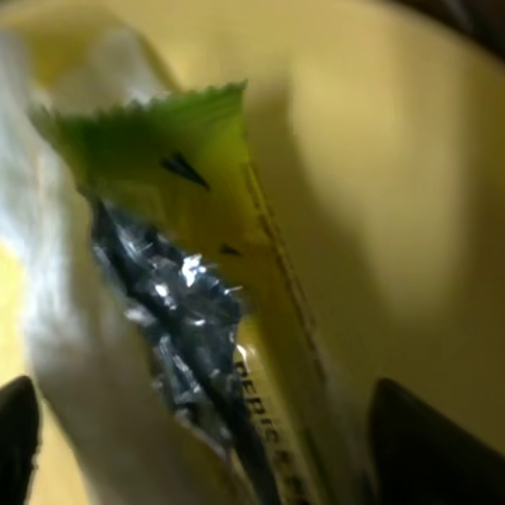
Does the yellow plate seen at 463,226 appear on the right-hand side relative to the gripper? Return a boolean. true
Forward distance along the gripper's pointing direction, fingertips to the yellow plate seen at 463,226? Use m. about 0.02 meters
